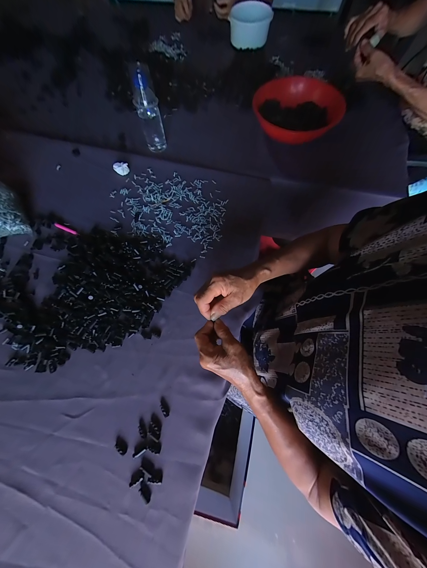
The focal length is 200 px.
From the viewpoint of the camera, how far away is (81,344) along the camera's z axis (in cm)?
40.4

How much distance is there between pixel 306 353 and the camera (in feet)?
0.913

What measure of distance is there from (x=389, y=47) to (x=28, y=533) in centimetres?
142.9

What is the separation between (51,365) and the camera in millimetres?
396

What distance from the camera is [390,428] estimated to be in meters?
0.171

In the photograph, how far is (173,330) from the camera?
420 mm

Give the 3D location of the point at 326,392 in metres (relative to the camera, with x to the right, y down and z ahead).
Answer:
(0.132, 0.127, 0.228)

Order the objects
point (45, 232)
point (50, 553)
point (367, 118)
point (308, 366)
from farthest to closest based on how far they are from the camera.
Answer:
point (367, 118) > point (45, 232) > point (50, 553) > point (308, 366)

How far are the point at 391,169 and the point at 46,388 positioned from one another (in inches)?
44.60

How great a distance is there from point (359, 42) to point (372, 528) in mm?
999

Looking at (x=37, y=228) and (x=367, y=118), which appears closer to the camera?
(x=37, y=228)

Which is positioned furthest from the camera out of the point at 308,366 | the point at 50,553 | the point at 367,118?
the point at 367,118

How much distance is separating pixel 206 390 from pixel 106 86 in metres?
1.082

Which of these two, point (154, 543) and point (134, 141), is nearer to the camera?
point (154, 543)

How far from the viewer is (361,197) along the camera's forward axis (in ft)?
1.722

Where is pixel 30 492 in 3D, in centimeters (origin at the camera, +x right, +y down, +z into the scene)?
(-31.5, 36.0, 33.6)

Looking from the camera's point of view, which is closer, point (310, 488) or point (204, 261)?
point (310, 488)

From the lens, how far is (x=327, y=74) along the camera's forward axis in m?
0.661

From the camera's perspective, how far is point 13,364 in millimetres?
399

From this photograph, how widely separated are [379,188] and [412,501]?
2.951ft

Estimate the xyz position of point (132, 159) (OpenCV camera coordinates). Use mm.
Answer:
(-240, -371, 579)

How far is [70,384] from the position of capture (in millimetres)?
387

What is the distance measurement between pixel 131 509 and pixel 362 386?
1.378 ft
